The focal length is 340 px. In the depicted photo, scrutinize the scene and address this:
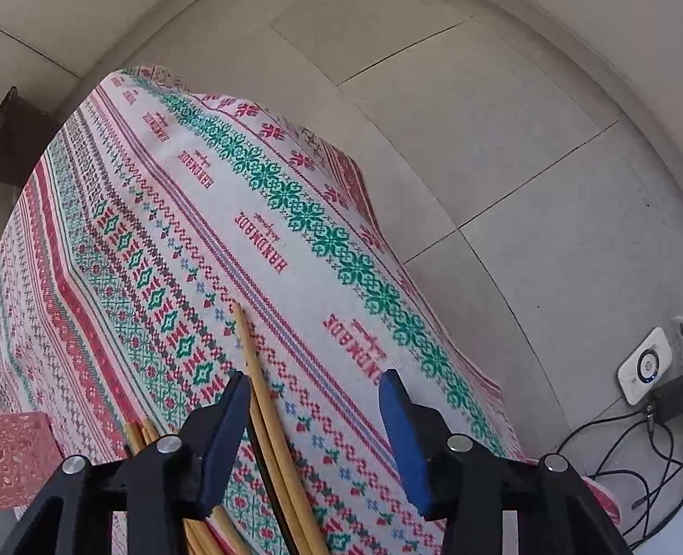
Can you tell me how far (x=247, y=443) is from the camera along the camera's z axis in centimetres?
13.9

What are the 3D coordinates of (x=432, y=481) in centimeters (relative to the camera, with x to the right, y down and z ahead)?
(2.3, 4.8, 6.7)

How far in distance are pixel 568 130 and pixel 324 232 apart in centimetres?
43.1

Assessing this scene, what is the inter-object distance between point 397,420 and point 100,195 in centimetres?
23.3

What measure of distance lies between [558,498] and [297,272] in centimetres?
12.8

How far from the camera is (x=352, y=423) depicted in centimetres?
12.7

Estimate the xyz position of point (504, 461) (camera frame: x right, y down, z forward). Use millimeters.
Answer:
(44, 47, 71)

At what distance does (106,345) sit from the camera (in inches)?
6.90

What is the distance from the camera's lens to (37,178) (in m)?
0.249

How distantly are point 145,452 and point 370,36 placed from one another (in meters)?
0.619

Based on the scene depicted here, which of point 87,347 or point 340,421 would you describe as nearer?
point 340,421

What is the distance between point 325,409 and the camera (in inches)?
5.19

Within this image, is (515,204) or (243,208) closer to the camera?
(243,208)

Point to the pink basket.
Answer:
[5, 455]

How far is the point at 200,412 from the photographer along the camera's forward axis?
0.083 metres

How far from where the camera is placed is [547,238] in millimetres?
348

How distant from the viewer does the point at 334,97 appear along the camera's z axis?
46.2 cm

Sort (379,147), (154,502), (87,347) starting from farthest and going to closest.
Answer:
(379,147) > (87,347) > (154,502)
